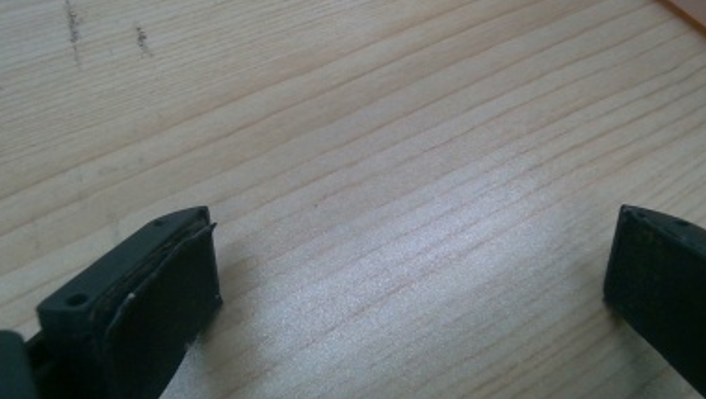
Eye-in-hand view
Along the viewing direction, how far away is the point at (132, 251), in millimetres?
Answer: 69 millimetres
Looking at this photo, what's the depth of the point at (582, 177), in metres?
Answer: 0.113 metres
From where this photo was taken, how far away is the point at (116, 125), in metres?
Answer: 0.128 metres
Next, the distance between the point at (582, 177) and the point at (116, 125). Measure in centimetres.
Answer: 14.2 centimetres
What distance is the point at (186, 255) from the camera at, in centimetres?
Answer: 7.6 centimetres
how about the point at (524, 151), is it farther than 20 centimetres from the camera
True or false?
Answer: False
